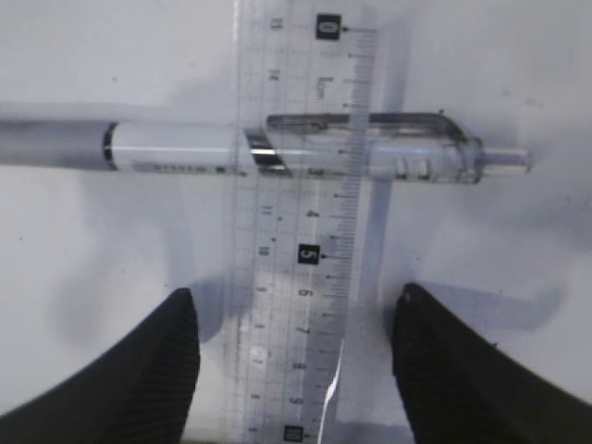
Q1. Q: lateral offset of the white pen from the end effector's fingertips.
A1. Taken left-right from the claw, the white pen is located 2.7 cm right.

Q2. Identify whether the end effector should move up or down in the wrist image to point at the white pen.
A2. For the jaws to point directly at the white pen, the camera frame direction is up.

